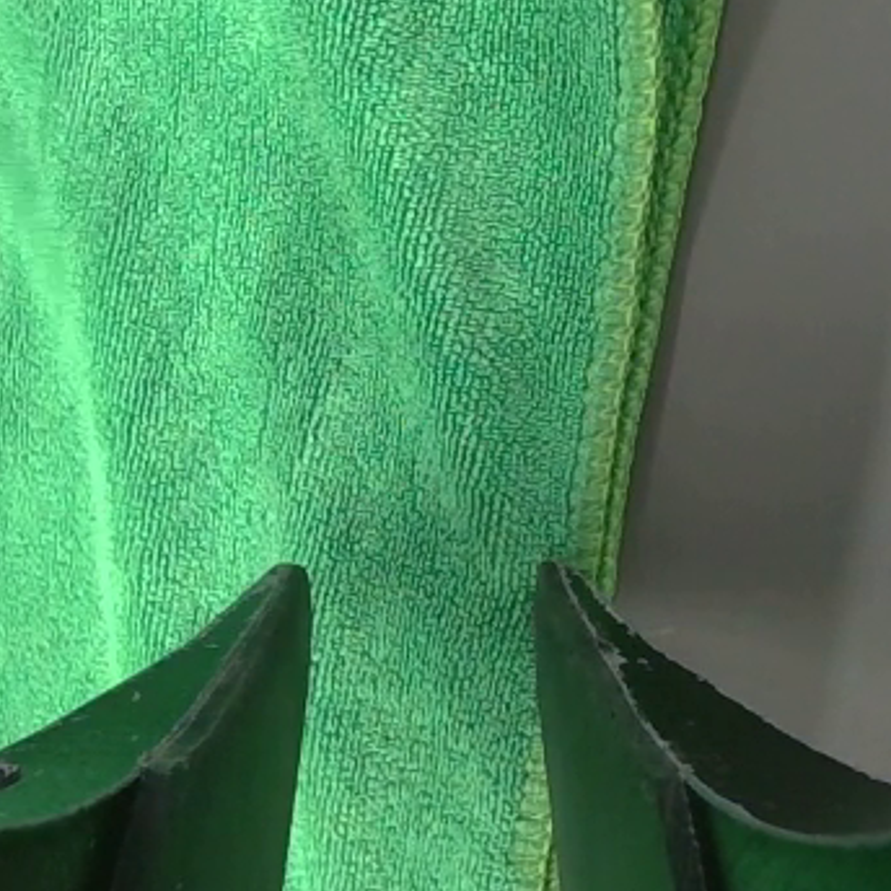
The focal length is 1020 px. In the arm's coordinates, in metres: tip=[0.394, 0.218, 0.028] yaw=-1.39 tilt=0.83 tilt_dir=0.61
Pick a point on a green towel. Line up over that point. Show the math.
Green towel: at (146, 208)
Spot straight below the gripper: (442, 575)
Error right in the picture ≈ -0.054 m
Error up in the picture ≈ 0.057 m
Picture right, in the arm's axes = (cos(yaw), sin(yaw)) = (cos(-1.39), sin(-1.39)) = (0.180, -0.984)
Picture up, in the arm's axes = (-sin(yaw), cos(yaw)) = (0.984, 0.180)
Move = error right × picture right + error up × picture up = -0.054 × (0.180, -0.984) + 0.057 × (0.984, 0.180) = (0.046, 0.063) m
New position = tip + move = (0.394, 0.218) + (0.046, 0.063) = (0.440, 0.281) m
Length of the move = √(0.046² + 0.063²) = 0.078 m
Lined up to begin with (within 0.02 m)? 0.078 ≥ 0.02, so no
